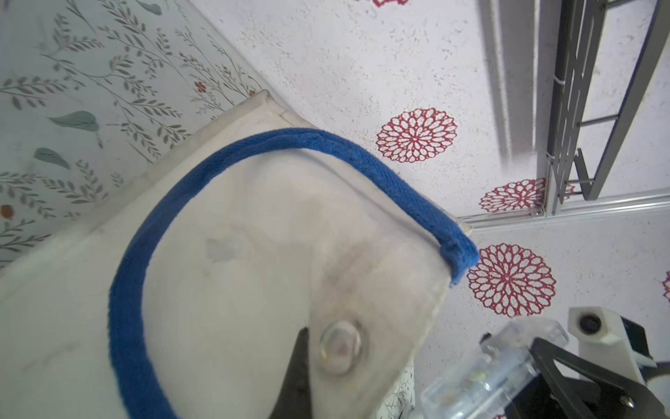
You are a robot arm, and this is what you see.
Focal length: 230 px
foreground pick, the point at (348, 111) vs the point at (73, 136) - the point at (73, 136)
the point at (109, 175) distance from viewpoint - 220 mm
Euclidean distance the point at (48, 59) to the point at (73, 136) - 64 mm
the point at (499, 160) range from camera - 565 mm
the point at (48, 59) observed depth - 201 mm
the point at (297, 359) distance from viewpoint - 69 mm
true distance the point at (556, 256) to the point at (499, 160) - 362 mm
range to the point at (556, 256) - 675 mm
